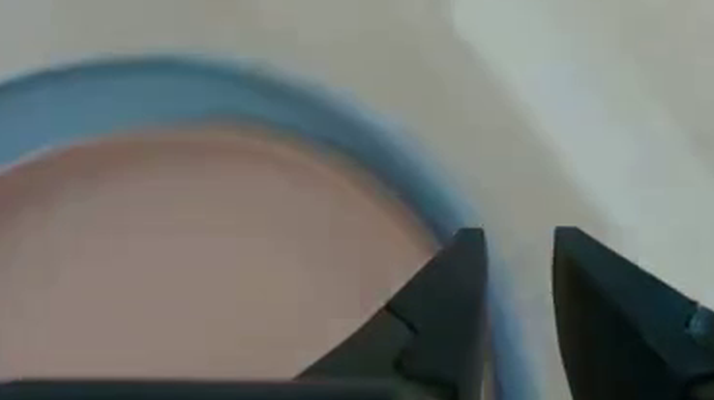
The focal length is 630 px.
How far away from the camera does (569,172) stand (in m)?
0.24

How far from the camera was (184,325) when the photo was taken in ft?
0.68

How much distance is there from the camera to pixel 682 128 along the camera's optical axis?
0.775ft

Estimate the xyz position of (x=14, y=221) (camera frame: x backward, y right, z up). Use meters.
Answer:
(-0.221, -0.108, -0.006)

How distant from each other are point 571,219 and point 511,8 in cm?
9.8

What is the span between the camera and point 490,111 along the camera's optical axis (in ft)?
0.82

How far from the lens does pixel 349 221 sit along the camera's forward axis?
205 millimetres

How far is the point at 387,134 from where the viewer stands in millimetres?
253

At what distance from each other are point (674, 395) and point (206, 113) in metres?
0.21

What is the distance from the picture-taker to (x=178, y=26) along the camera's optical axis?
282 mm

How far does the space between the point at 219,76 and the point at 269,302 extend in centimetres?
9.1

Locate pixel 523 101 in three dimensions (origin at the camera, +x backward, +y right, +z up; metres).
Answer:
(-0.250, 0.069, 0.040)

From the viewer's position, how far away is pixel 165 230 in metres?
0.21

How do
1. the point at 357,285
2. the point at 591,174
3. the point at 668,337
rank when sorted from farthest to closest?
the point at 591,174 > the point at 357,285 > the point at 668,337

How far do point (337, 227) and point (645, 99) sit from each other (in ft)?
0.45

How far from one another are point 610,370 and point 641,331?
0.039ft

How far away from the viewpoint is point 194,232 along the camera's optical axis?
0.21 m

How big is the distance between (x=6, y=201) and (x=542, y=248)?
0.18 meters

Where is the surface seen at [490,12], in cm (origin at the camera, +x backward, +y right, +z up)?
(-26.4, 5.8, 8.2)

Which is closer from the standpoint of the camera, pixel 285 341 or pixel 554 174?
pixel 285 341

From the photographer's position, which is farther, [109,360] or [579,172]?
[579,172]

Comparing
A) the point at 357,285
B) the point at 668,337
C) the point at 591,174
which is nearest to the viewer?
the point at 668,337

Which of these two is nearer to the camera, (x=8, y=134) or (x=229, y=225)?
(x=229, y=225)
